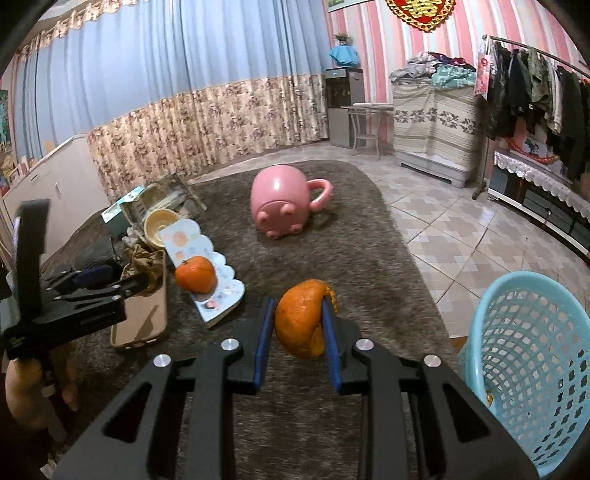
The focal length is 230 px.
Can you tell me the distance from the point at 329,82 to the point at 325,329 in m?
2.98

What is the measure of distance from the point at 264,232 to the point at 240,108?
2465 millimetres

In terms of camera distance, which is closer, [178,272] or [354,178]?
[178,272]

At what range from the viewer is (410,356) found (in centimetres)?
13.9

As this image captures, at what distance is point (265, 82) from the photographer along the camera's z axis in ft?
6.94

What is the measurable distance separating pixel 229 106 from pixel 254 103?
29.7 cm

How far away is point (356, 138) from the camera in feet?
7.82

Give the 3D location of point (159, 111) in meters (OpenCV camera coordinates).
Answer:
(-1.351, -1.294, 1.677)

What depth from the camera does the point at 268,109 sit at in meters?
2.33

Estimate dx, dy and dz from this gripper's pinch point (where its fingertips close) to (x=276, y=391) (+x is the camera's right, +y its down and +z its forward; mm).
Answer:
(-15, 67, 4)

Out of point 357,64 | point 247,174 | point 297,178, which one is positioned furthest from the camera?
point 357,64

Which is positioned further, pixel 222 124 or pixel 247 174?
pixel 222 124

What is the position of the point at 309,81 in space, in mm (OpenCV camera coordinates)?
(171, -2012, 2319)

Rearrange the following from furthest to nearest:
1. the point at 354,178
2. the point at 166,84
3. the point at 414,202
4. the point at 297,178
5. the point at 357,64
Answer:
1. the point at 357,64
2. the point at 166,84
3. the point at 414,202
4. the point at 354,178
5. the point at 297,178

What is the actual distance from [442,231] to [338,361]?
1272 millimetres

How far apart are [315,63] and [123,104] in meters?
2.27

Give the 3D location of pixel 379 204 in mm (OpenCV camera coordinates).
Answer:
(134, -61, 347)

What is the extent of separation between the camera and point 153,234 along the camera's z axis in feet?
0.93

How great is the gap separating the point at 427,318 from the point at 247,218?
26.5 cm

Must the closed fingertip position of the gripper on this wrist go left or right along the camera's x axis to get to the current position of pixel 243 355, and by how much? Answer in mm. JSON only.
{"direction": "left", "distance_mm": 20}

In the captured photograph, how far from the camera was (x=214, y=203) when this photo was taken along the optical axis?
0.37 metres

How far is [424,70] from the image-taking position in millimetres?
1189

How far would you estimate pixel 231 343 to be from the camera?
2.95 inches

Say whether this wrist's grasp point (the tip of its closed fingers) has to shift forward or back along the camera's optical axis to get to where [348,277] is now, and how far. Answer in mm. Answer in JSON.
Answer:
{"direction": "forward", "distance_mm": 81}

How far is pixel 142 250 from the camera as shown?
0.736 ft

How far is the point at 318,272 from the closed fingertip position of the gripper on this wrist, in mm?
92
